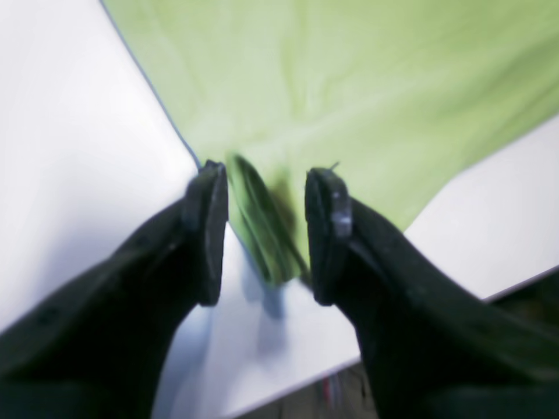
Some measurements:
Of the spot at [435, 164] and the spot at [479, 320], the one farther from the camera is the spot at [435, 164].
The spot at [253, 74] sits 15.6 cm from the camera.
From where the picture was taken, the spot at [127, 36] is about 14.9 cm away.
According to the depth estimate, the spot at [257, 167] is 14.9 cm from the camera.
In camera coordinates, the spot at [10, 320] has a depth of 13.4 cm.
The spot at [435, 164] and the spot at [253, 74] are 11.4 cm apart.
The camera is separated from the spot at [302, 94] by 16.2 cm.
